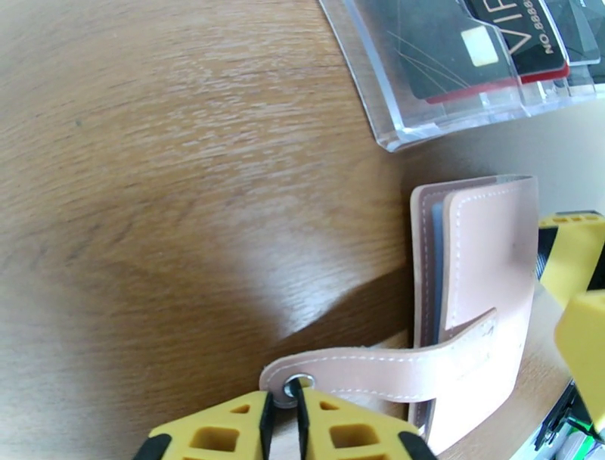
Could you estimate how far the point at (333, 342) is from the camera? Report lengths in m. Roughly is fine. Around 0.09 m.
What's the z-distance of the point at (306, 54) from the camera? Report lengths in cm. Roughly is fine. 8 cm or so.
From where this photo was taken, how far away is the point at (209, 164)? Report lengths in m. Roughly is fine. About 0.07 m from the camera.
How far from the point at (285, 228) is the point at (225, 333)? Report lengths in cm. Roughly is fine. I get 3 cm.
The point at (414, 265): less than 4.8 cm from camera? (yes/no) no
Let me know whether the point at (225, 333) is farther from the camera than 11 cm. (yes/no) no
